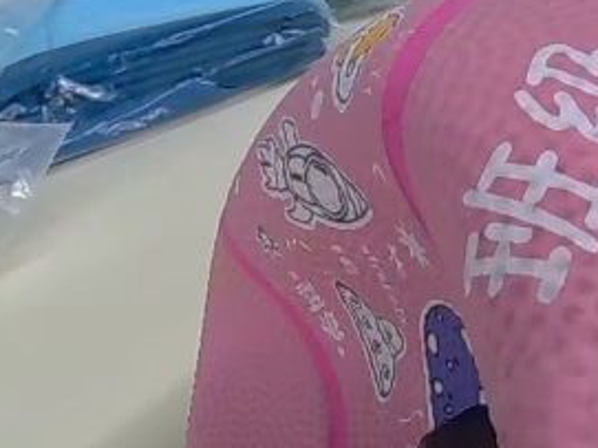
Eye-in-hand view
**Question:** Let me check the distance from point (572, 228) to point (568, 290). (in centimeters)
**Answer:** Approximately 0.5 centimeters.

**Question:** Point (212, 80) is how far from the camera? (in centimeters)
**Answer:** Approximately 45.9 centimeters.

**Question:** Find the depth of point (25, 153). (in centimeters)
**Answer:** Approximately 37.3 centimeters.

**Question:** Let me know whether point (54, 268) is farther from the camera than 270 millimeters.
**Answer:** Yes.

